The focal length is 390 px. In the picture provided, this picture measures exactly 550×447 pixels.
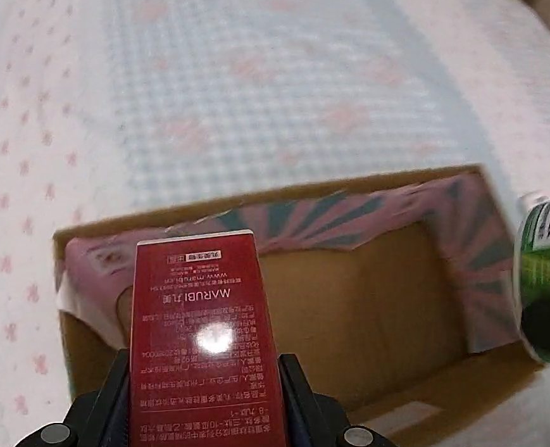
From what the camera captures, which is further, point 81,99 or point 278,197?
point 81,99

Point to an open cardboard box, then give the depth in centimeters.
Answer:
[399,319], 30.3 centimeters

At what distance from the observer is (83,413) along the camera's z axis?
2.77 inches

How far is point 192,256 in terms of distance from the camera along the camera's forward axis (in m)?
0.102

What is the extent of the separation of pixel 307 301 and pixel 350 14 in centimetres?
37.6

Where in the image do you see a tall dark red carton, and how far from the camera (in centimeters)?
[209,402], 7.7 centimeters

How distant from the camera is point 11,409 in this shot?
0.218 metres

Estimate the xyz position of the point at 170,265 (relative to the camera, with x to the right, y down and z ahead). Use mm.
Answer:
(-27, 11, 99)

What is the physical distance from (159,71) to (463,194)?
11.57 inches

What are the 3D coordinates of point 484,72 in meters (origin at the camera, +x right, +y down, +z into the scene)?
(0.304, -0.218, 0.465)

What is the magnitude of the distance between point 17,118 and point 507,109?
57.9cm

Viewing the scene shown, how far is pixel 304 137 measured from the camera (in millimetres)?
344

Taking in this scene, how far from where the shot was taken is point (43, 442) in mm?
58

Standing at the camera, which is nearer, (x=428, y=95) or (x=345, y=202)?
(x=345, y=202)

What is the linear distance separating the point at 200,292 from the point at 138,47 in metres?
0.353

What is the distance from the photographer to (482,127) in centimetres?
41.3

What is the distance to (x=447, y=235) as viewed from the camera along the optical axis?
1.066 feet

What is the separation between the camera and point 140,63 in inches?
13.72
